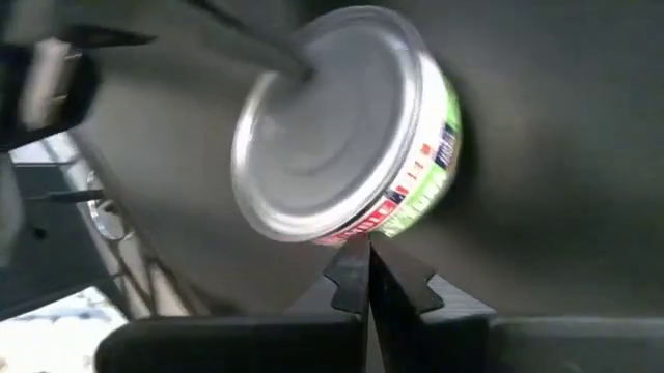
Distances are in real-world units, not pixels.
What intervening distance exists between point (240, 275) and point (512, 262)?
0.16 metres

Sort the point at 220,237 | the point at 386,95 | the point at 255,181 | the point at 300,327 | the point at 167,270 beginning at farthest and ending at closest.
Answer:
the point at 167,270 → the point at 220,237 → the point at 255,181 → the point at 386,95 → the point at 300,327

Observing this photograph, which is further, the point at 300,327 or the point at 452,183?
the point at 452,183

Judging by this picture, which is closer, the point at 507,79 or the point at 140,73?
the point at 507,79

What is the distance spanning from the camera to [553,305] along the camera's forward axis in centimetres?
12.6

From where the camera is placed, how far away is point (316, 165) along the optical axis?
0.401 feet

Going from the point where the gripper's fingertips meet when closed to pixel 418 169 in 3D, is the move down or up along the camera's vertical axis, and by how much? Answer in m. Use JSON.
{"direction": "up", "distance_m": 0.025}

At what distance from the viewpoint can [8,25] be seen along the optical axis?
0.348 feet

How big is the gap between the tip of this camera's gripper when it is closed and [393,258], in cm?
2.7

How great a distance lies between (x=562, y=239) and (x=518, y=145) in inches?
1.50

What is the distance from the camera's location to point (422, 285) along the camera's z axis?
0.07 m

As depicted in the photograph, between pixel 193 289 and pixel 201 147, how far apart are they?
4.02 inches

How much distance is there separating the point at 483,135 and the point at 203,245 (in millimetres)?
189

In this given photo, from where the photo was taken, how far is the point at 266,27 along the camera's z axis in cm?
12.8

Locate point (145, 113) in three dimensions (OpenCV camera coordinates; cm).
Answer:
(-14.8, -5.8, 25.7)

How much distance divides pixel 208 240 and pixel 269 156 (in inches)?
4.73

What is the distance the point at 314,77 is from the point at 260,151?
0.121 ft

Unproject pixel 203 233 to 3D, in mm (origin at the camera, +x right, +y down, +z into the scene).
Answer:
(-92, 31, 230)

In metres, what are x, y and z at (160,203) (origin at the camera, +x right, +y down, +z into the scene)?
(-0.135, 0.011, 0.255)

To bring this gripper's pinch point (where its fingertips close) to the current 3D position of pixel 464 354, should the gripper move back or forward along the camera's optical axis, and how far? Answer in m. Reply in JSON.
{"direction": "back", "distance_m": 0.067}

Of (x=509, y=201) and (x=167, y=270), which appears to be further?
(x=167, y=270)

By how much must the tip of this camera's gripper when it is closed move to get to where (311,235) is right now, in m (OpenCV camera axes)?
(-0.020, -0.002, 0.008)

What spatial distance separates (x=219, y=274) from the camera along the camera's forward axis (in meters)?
0.23

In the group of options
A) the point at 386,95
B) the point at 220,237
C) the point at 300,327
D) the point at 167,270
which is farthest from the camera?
the point at 167,270

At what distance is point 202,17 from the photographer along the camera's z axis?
11.7cm

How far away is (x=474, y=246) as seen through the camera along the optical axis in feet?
0.46

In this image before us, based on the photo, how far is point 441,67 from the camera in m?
0.14
